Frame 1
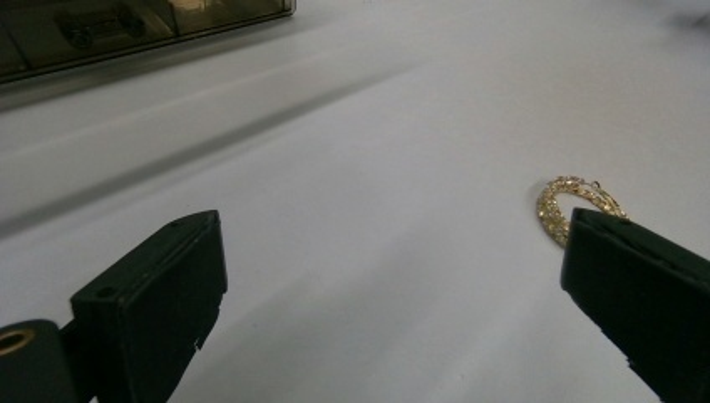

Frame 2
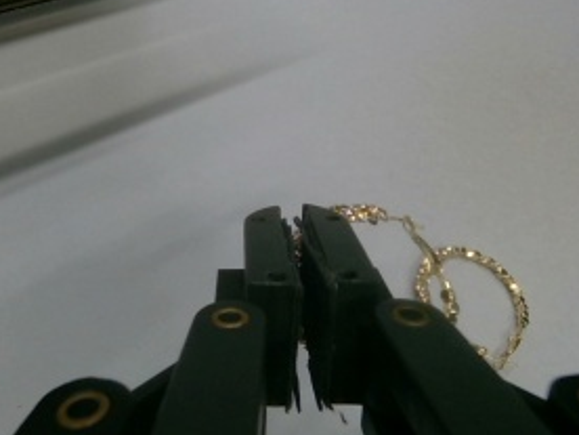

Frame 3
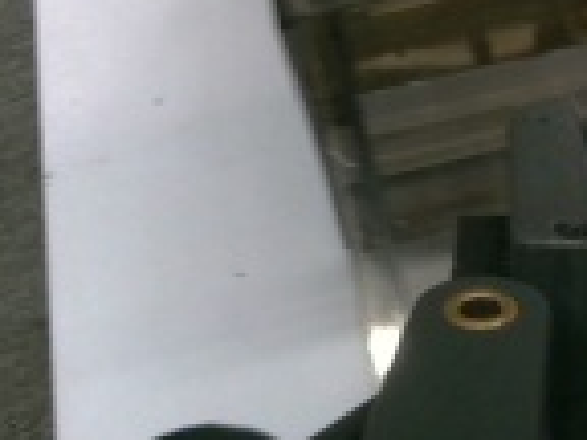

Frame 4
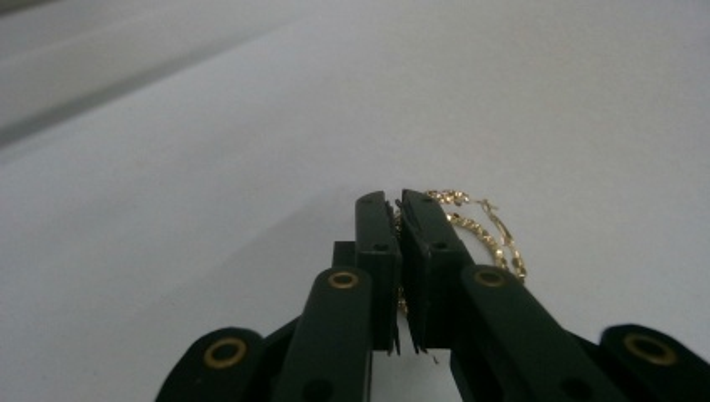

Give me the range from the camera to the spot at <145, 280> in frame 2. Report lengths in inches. Roughly 5.9 inches from the viewpoint.
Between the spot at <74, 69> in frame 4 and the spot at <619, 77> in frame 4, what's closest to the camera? The spot at <74, 69> in frame 4 is in front.
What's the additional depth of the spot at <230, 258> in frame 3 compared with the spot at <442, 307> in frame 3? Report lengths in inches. Something like 6.6 inches.
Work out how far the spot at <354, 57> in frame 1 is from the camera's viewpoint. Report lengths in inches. It's about 9.2 inches away.
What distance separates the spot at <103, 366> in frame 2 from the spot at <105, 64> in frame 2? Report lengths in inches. Somewhere around 5.3 inches.
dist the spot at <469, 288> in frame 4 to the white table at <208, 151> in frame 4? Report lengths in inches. About 4.2 inches apart.
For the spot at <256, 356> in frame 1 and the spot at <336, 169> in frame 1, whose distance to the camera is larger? The spot at <336, 169> in frame 1, it's more distant.
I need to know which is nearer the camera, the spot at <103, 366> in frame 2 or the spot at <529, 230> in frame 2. That would be the spot at <103, 366> in frame 2.
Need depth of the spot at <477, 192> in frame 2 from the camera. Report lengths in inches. Approximately 8.1 inches.
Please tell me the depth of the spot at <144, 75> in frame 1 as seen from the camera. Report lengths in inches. I'd estimate 7.6 inches.
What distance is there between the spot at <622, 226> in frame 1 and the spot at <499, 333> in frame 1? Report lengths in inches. 2.8 inches
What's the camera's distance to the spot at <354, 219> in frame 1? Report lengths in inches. 6.1 inches from the camera.
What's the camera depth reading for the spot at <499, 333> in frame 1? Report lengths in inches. 5.3 inches.
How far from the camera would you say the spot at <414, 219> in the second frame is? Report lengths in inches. 7.5 inches or so.
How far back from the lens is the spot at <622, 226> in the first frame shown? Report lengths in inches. It's 3.0 inches away.
